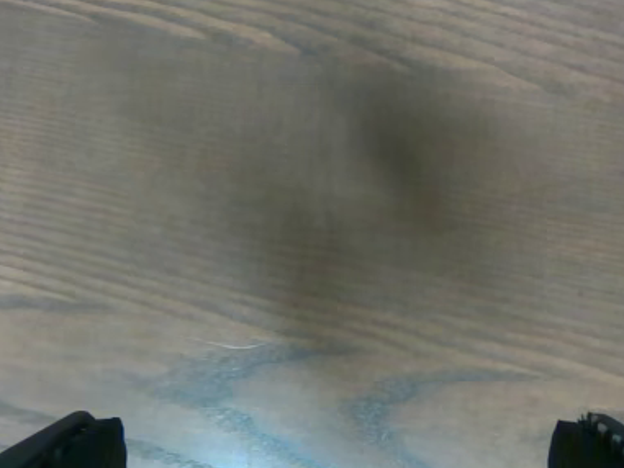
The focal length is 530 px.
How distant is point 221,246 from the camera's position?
31.8cm

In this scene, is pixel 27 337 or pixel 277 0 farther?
pixel 277 0

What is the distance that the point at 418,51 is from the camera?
35.1cm

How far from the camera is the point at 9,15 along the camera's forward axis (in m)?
0.363

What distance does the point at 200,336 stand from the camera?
30.4 cm

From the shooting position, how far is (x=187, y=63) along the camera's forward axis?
0.351 meters

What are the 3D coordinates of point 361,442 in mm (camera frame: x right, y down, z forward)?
(27, 115, 287)

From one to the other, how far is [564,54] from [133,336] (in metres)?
0.325

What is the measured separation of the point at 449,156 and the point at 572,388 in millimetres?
156

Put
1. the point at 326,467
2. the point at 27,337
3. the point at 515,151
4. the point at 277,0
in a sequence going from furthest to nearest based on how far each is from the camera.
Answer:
the point at 277,0 → the point at 515,151 → the point at 27,337 → the point at 326,467

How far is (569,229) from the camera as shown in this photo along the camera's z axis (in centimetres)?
31.7

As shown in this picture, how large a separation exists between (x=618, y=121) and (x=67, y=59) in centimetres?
35.7

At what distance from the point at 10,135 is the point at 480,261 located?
0.297 m

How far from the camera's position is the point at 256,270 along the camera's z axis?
31.4 cm

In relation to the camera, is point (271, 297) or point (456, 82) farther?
point (456, 82)

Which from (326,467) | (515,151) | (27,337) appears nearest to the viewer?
(326,467)

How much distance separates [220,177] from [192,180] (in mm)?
17

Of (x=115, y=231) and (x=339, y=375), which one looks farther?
(x=115, y=231)

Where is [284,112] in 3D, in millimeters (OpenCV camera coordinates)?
(-17, -77, 341)

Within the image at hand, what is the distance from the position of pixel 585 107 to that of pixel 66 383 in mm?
357

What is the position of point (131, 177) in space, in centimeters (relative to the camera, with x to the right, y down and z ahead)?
(-10.9, -3.4, 33.1)

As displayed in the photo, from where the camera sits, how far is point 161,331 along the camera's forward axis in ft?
1.002

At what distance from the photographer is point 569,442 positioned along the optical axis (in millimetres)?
98
